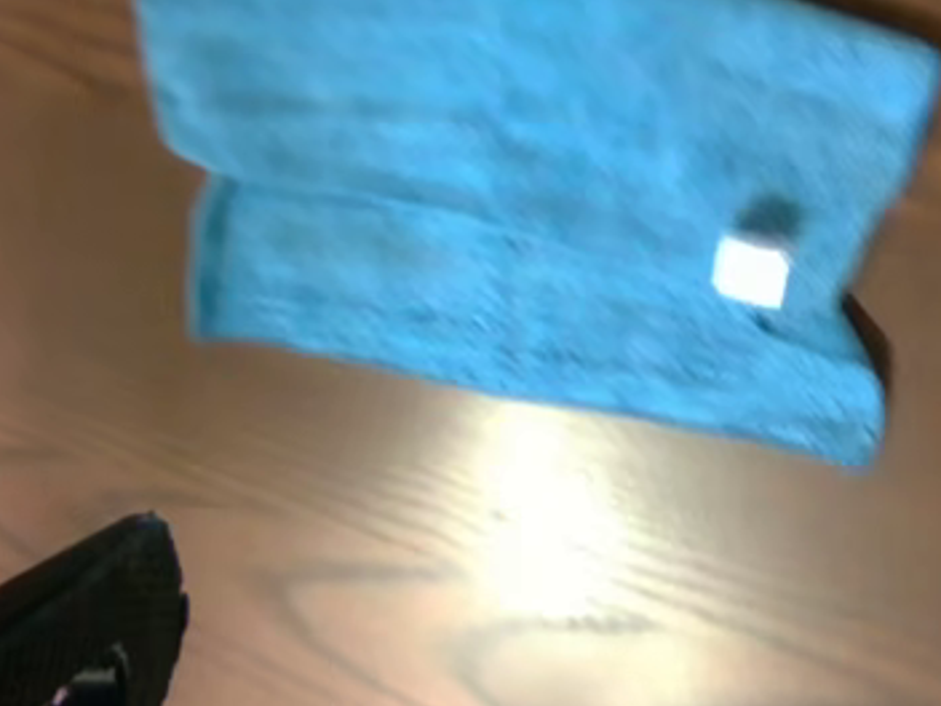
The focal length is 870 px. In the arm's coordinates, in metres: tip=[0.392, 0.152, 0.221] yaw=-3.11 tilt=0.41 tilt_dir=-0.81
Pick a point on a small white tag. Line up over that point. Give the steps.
Small white tag: pixel (749, 279)
Where the gripper would land: (753, 291)
Offset right in the picture ≈ -0.001 m
Offset up in the picture ≈ 0.004 m
Picture right, in the arm's axes = (cos(yaw), sin(yaw)) = (cos(-3.11), sin(-3.11)) = (-1.000, -0.032)
Picture up, in the arm's axes = (-sin(yaw), cos(yaw)) = (0.032, -1.000)
Move = offset right × picture right + offset up × picture up = -0.001 × (-1.000, -0.032) + 0.004 × (0.032, -1.000) = (0.001, -0.004) m
Goal = tip + move = (0.392, 0.152) + (0.001, -0.004) = (0.393, 0.148) m
Distance to move = √(0.001² + (-0.004)²) = 0.004 m
Lined up before the move (within 0.02 m)? 0.004 < 0.02, so yes
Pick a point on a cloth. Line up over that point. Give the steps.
Cloth: pixel (487, 102)
Where the gripper would land: (753, 291)
Offset right in the picture ≈ -0.100 m
Offset up in the picture ≈ 0.064 m
Picture right, in the arm's axes = (cos(yaw), sin(yaw)) = (cos(-3.11), sin(-3.11)) = (-1.000, -0.032)
Picture up, in the arm's axes = (-sin(yaw), cos(yaw)) = (0.032, -1.000)
Move = offset right × picture right + offset up × picture up = -0.100 × (-1.000, -0.032) + 0.064 × (0.032, -1.000) = (0.102, -0.061) m
Goal = tip + move = (0.392, 0.152) + (0.102, -0.061) = (0.494, 0.091) m
Distance to move = √(0.102² + (-0.061)²) = 0.119 m
Lined up before the move (within 0.02 m)? 0.119 ≥ 0.02, so no
